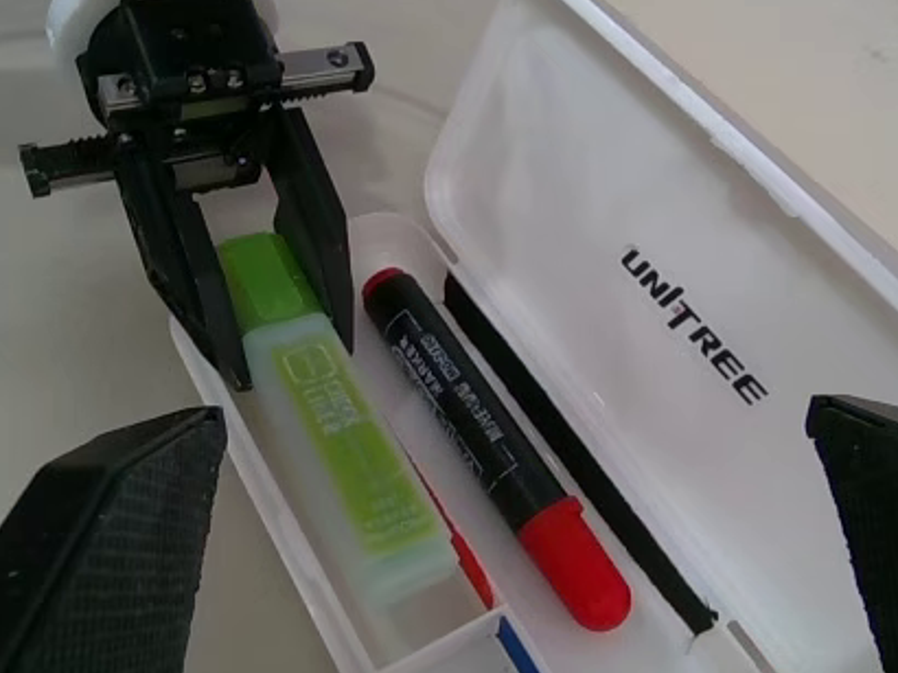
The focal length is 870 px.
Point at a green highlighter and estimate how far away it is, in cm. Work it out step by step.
Pixel: (360, 494)
Edge pixels: (272, 446), (362, 395)
Apparent size = √((362 − 272)² + (446 − 395)²) = 103 px
Physical size ≈ 2.8 cm
Distance = focal length × physical size / apparent size = 870 × 2.8 / 103 = 23.7 cm
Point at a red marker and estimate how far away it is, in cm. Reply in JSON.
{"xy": [531, 498], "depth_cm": 23.2}
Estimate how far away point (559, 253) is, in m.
0.265
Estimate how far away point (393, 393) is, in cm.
27.3
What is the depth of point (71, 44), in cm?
23.3
